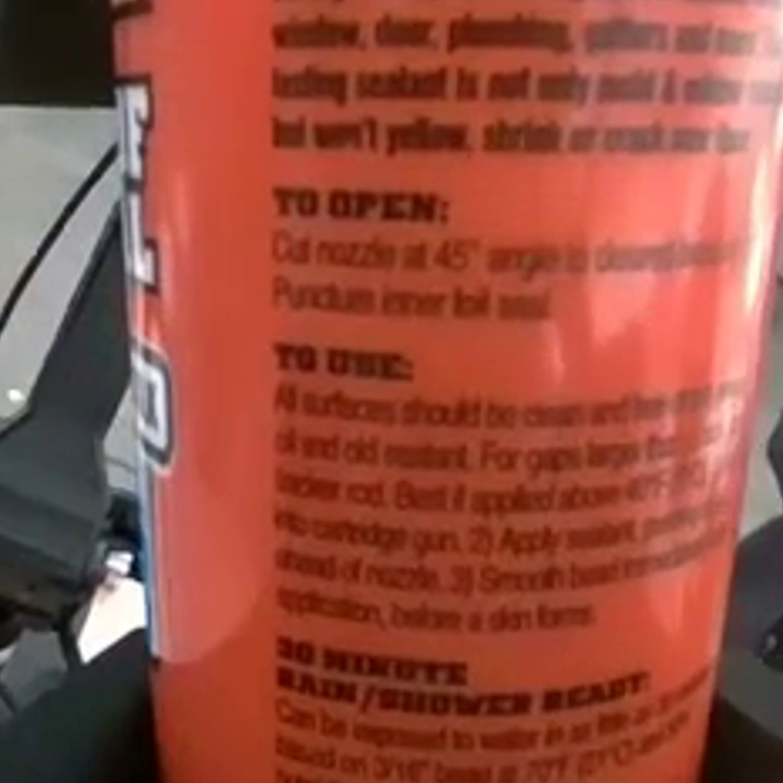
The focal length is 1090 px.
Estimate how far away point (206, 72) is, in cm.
6.7
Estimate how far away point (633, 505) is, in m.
0.07
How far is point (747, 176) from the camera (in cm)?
6.9
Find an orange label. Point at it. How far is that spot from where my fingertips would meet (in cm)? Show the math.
Where the fingertips would meet: pixel (415, 684), depth ≈ 11.0 cm
Orange label: pixel (468, 415), depth ≈ 6.7 cm
Ahead = object depth − fingertip depth = 6.7 − 11.0 = -4.3 cm
Right of the fingertips ≈ -0.1 cm
Down from the fingertips ≈ -2.4 cm
Distance = √(ahead² + right² + down²) = √((-4.3)² + (-0.1)² + (-2.4)²) = 4.9 cm
